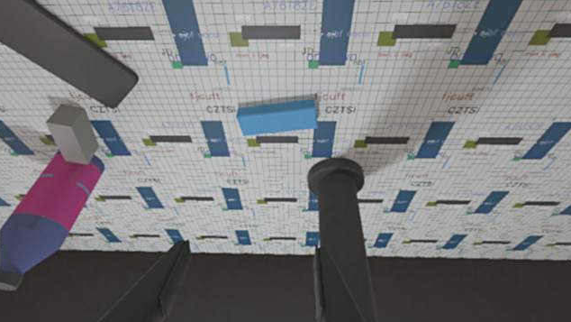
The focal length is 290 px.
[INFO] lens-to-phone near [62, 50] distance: 31 centimeters
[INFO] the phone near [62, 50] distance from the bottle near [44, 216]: 21 centimeters
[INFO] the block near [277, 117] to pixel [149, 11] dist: 17 centimeters
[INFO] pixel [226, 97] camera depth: 36 centimeters
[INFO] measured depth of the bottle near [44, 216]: 37 centimeters
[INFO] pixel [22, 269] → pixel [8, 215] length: 36 centimeters
